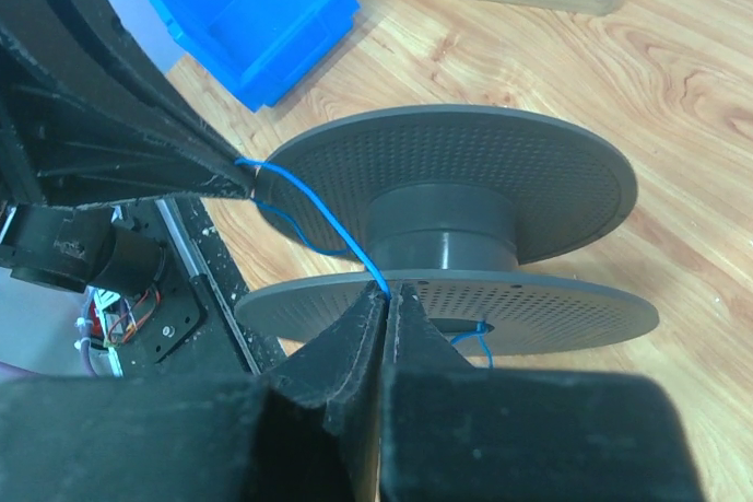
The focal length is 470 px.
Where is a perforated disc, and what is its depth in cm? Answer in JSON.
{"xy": [502, 149], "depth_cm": 18.1}
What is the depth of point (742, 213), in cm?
28.8
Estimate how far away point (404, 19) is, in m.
0.47
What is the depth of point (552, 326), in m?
0.21
